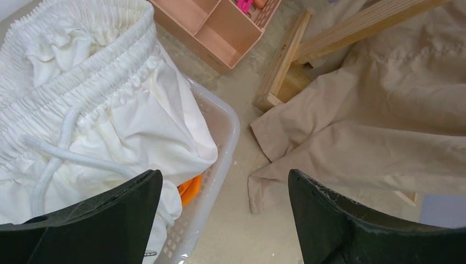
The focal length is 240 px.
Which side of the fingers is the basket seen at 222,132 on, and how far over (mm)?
12 millimeters left.
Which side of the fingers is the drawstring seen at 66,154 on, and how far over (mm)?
101 millimeters left.
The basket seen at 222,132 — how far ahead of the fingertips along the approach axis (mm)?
About 150 millimeters.
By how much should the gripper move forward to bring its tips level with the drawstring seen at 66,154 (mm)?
About 10 millimeters.
